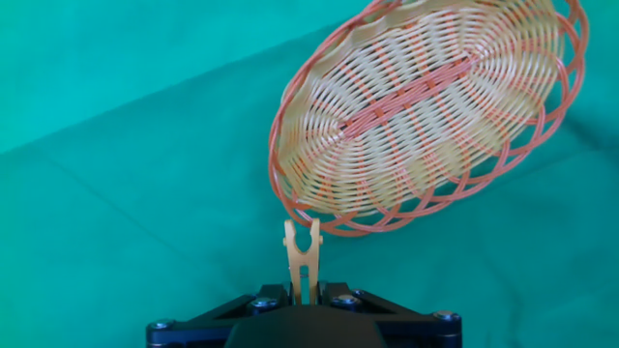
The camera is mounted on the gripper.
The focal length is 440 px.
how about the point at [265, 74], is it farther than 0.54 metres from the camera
no
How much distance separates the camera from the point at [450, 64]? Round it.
29 centimetres
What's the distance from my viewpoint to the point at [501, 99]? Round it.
31 centimetres
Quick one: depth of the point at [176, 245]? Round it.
31 centimetres
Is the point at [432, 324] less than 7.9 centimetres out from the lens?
no
